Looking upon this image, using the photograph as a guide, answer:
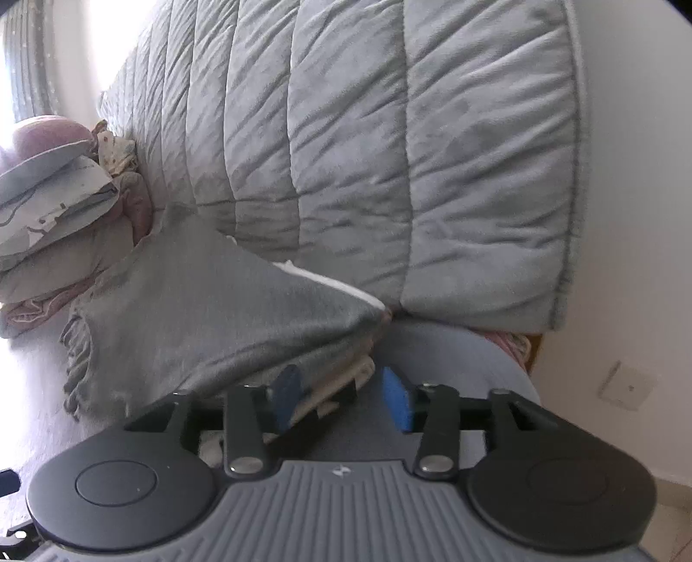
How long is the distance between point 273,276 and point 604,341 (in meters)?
0.45

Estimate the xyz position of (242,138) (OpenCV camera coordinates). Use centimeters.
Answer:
(-12.5, -19.4, 36.0)

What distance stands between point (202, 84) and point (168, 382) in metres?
0.46

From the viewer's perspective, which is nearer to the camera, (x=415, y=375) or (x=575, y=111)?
(x=575, y=111)

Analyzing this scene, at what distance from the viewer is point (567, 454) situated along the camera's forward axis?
0.05 meters

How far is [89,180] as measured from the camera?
536 mm

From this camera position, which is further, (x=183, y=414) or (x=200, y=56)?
(x=200, y=56)

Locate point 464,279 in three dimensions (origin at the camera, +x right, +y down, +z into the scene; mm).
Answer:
(96, -10, 239)

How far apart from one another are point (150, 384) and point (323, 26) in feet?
1.15

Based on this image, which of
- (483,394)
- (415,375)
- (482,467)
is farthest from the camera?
(415,375)

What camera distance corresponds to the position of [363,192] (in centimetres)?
27.4

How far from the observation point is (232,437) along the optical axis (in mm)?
64

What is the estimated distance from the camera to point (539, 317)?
220 millimetres

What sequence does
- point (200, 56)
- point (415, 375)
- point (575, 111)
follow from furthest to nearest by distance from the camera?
1. point (200, 56)
2. point (415, 375)
3. point (575, 111)

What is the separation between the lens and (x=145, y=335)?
0.792ft

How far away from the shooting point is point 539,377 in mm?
435

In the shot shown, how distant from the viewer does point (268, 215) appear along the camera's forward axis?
0.38m

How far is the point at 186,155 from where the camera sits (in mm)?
487

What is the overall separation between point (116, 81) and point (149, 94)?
0.55 m

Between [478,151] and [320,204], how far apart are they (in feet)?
0.55

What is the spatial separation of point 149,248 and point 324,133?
0.28 meters

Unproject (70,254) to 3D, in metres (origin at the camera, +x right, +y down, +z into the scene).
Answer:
(-0.641, -0.089, 0.555)
